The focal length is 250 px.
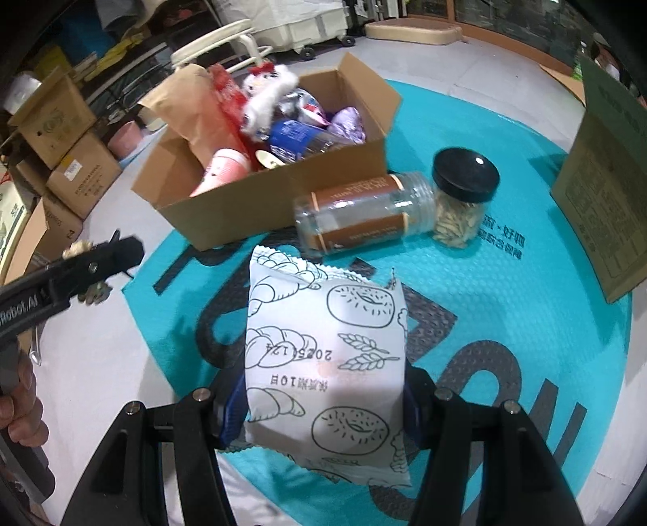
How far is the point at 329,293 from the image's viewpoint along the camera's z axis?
9.9 centimetres

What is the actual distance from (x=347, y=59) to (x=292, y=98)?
93mm

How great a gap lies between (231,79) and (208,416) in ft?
1.18

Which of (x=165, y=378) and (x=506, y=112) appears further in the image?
(x=506, y=112)

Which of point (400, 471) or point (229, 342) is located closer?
point (400, 471)

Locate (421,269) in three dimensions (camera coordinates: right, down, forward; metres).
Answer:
(0.078, -0.001, 0.188)

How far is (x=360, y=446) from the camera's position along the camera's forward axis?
7.5 centimetres

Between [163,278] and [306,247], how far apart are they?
0.18 metres

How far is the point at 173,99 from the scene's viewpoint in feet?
0.62

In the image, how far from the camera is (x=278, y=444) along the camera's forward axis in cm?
7.6

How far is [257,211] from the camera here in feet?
0.70

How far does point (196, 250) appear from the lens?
0.25m

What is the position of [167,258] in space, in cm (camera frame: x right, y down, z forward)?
(-19.2, -1.5, 25.9)

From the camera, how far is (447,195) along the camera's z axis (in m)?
0.16

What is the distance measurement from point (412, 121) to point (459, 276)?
0.883 ft

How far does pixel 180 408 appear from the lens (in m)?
0.06

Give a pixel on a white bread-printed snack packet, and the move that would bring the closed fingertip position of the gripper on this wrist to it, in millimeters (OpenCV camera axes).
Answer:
(323,364), offset (-1, -3, -45)

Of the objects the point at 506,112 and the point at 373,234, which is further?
the point at 506,112
